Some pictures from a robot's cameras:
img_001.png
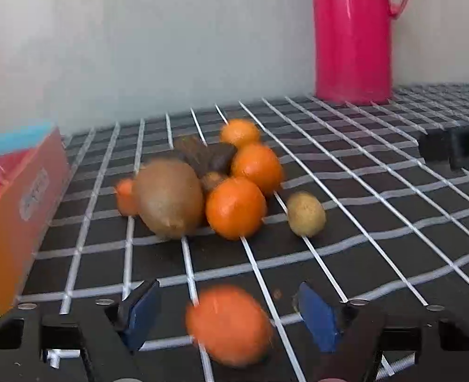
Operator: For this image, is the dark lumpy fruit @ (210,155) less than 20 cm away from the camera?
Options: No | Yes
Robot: No
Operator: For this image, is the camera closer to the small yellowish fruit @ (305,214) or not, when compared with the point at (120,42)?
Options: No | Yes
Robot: Yes
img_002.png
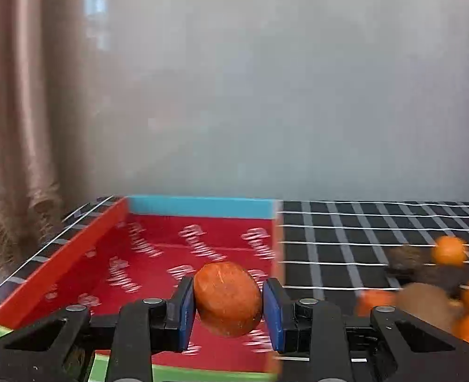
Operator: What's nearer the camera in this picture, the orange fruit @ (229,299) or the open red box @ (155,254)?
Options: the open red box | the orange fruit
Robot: the orange fruit
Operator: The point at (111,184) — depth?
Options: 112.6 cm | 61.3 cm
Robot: 61.3 cm
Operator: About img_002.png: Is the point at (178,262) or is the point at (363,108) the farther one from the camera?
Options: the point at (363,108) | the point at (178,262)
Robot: the point at (363,108)
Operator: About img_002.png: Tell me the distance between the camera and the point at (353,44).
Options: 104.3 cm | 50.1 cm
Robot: 50.1 cm
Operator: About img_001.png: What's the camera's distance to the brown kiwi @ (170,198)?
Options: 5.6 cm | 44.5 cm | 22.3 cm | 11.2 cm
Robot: 22.3 cm
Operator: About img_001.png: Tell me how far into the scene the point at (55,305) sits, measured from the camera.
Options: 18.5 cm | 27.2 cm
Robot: 18.5 cm
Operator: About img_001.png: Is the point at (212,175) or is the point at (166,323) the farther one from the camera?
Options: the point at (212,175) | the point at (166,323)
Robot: the point at (212,175)
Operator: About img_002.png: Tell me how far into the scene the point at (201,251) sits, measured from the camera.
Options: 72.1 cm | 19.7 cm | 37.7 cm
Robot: 37.7 cm
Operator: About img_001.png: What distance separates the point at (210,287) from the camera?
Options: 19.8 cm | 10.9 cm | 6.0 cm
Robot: 19.8 cm
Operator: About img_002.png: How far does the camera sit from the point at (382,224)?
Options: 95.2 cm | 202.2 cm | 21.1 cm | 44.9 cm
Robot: 44.9 cm
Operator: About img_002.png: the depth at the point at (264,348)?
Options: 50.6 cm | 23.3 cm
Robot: 23.3 cm
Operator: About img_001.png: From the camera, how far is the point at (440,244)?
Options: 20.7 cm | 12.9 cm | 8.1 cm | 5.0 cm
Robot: 20.7 cm
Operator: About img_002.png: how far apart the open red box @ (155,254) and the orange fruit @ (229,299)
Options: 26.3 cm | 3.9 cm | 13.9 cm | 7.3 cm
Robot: 26.3 cm
